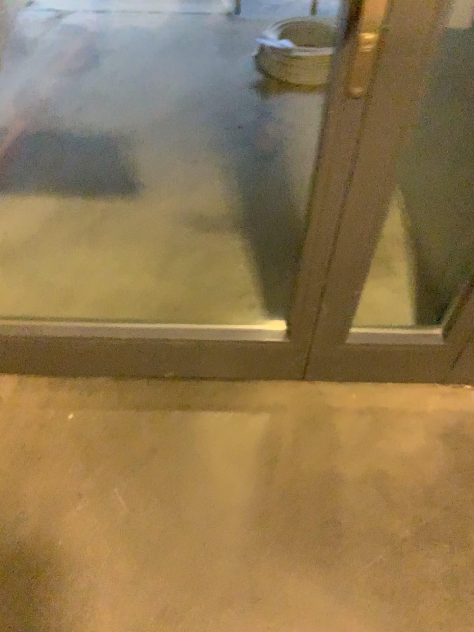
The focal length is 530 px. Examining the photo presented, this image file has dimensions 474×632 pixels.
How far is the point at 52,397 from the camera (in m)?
1.51

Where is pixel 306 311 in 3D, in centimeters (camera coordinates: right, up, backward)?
(17, 0, -131)

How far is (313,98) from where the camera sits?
257 cm

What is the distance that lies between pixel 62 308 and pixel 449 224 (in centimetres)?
124

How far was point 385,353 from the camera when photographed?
1.46 metres

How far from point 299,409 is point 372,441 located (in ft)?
0.71

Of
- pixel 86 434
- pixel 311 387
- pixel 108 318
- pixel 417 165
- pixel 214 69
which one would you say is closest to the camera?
pixel 86 434

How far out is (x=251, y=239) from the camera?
1.95 metres

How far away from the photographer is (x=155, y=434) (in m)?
1.44

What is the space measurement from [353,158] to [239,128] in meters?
1.54

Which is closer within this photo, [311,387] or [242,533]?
[242,533]

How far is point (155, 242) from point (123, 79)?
3.93ft

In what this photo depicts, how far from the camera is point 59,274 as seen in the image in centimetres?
181

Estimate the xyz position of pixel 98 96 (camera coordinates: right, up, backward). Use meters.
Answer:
(-0.66, 1.02, -2.54)

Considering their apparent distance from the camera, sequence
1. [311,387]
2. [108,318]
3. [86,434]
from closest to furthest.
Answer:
[86,434]
[311,387]
[108,318]

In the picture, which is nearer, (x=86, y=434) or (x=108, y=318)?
(x=86, y=434)

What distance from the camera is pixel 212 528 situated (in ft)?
4.20

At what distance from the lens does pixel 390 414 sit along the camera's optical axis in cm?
149

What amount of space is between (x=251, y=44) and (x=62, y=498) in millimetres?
2528

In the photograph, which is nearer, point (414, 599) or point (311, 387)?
point (414, 599)

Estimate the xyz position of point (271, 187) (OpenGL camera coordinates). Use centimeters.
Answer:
(14, 49, -213)

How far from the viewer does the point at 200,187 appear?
212cm

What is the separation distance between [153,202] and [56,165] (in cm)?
47
